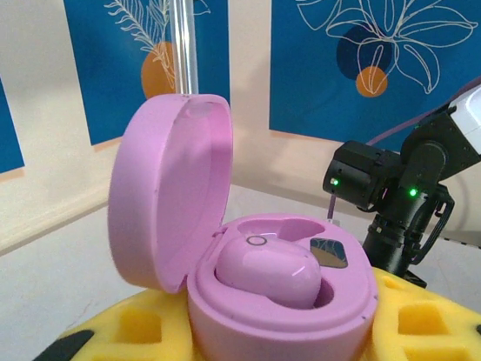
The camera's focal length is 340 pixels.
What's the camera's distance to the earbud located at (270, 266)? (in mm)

The distance between the lens and the earbud located at (270, 266) is 64 millimetres.

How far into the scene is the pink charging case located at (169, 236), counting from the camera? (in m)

The depth of the pink charging case located at (169, 236) is 0.076 metres.

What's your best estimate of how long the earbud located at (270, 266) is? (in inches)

The length of the earbud located at (270, 266) is about 0.8 inches.

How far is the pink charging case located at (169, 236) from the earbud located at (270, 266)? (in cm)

The 3D distance between the pink charging case located at (169, 236) and the earbud located at (270, 266) comes to 2.6 centimetres.

